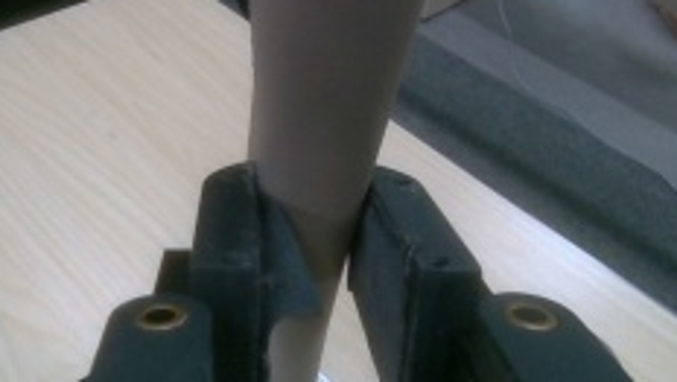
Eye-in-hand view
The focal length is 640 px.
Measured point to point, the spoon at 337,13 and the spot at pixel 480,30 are 1988 mm apart.
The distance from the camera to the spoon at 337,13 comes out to 68 mm.
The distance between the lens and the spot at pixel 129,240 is 431 mm.
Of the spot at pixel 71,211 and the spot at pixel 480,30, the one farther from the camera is the spot at pixel 480,30.
